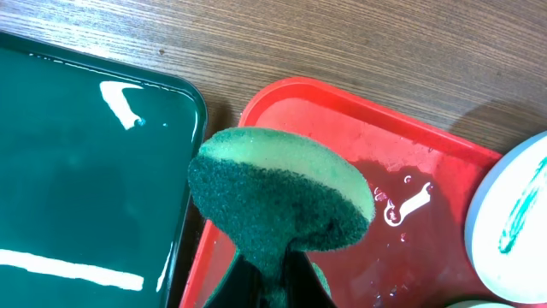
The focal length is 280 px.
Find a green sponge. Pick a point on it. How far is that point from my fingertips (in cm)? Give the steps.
Where the fingertips would meet: pixel (271, 253), depth ≈ 9.5 cm
Green sponge: pixel (282, 192), depth ≈ 7.3 cm
Forward = object depth - fingertip depth = 7.3 - 9.5 = -2.2 cm
Right of the fingertips ≈ 0.3 cm
Down from the fingertips ≈ -2.4 cm
Straight-line distance = √(forward² + right² + down²) = √((-2.2)² + 0.3² + (-2.4)²) = 3.3 cm
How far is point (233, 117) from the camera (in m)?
0.221
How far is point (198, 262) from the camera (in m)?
0.220
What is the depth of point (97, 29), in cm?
19.7
